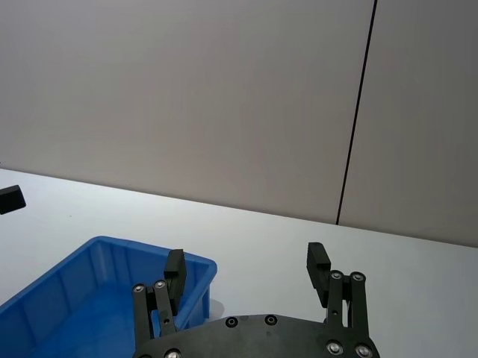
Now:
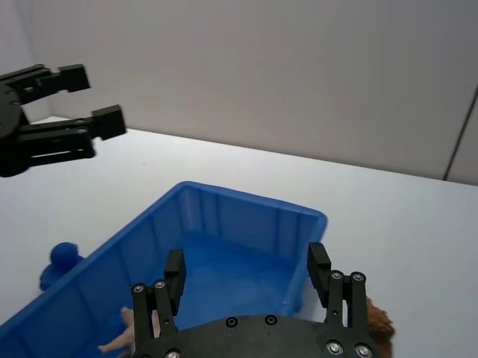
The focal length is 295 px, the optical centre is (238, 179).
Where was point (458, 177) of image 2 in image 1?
[346, 221]
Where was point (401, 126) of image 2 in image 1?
[299, 179]
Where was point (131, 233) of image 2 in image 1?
[36, 290]
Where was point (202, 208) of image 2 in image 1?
[114, 260]
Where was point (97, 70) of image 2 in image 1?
[27, 123]
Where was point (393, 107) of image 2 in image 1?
[291, 164]
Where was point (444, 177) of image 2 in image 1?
[337, 222]
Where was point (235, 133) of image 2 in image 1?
[162, 184]
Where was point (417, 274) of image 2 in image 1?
[298, 309]
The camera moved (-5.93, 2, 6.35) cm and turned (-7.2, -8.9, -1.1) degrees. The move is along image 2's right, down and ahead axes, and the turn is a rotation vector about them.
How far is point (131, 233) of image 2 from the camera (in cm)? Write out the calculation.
Match in image 1: (36, 290)
Lens distortion: small
With the camera's turn undone = (36, 290) rotated by (7.2, 8.9, 1.1) degrees = (101, 239)
Disparity in x = 101 - 131 = -30 px
Pixels from centre = 101 - 238 = -137 px
Depth = (focal length × move right - pixels from centre × move ahead) / disparity = (295 × (-5.93) - (-137) × 6.35) / (-30) = (-1749.35 - (-869.95)) / (-30) = -879.4 / (-30) = 29.3 cm
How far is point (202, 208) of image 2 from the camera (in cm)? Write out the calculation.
Match in image 1: (114, 260)
Lens distortion: small
With the camera's turn undone = (114, 260) rotated by (7.2, 8.9, 1.1) degrees = (166, 216)
Disparity in x = 166 - 202 = -36 px
Pixels from centre = 166 - 238 = -72 px
Depth = (focal length × move right - pixels from centre × move ahead) / disparity = (295 × (-5.93) - (-72) × 6.35) / (-36) = (-1749.35 - (-457.2)) / (-36) = -1292.15 / (-36) = 35.9 cm
